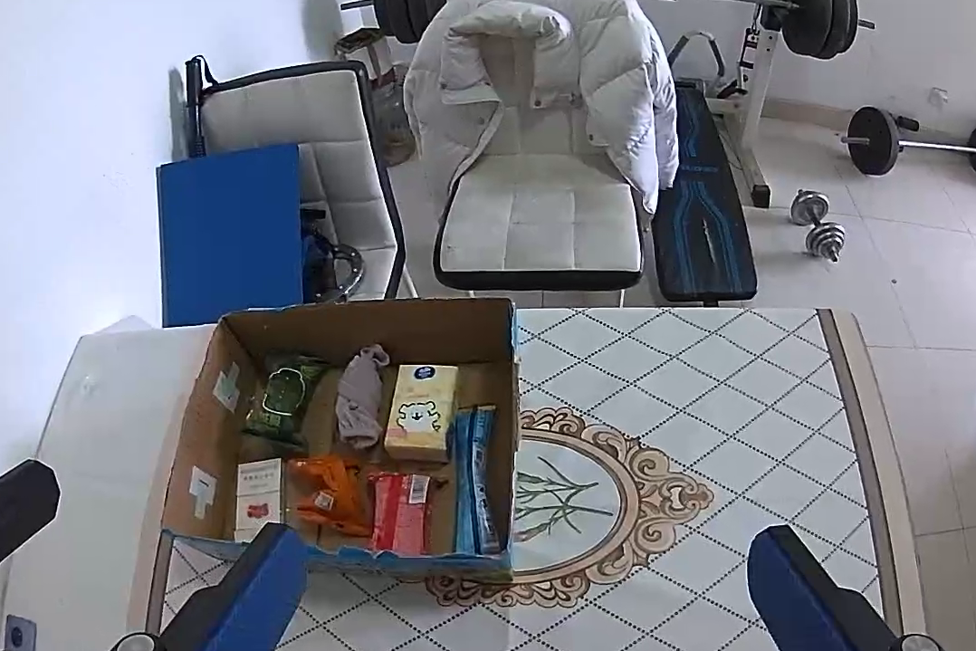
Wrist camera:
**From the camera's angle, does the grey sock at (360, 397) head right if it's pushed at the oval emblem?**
Yes

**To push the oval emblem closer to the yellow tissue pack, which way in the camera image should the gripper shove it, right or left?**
Left

